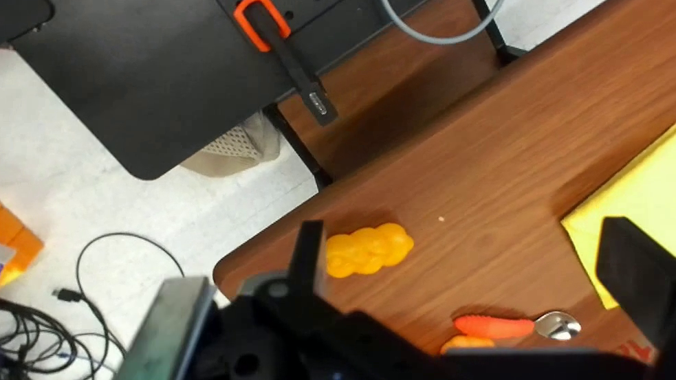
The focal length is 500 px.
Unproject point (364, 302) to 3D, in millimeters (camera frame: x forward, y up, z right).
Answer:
(464, -103, 25)

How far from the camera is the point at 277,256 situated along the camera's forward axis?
433mm

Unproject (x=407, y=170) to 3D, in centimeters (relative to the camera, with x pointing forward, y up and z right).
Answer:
(42.0, 1.7, 5.9)

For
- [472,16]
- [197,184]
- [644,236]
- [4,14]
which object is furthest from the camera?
[197,184]

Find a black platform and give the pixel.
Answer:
[166, 71]

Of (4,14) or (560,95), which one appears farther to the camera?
(560,95)

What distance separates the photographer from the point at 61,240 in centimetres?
126.3

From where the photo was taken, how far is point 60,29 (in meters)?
0.381

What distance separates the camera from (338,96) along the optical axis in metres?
1.144

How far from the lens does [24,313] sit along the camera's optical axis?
4.416 ft

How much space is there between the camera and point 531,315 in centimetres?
50.0

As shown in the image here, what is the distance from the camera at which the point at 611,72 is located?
0.406m

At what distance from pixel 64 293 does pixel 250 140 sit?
65.5 cm

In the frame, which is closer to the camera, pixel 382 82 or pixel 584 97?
pixel 584 97

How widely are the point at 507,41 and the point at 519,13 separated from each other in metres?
0.073

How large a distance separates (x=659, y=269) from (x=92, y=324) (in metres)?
1.505

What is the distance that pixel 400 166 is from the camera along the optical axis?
418 millimetres

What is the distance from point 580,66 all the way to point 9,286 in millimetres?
1392
